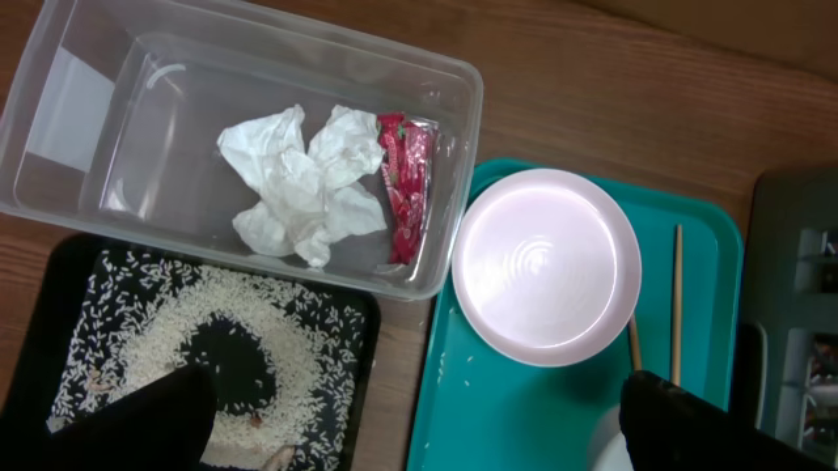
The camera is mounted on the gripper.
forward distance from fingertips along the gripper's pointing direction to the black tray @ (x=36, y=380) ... 19.2 cm.
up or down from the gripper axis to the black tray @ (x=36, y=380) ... Down.
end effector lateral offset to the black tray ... Left: 32.1 cm.
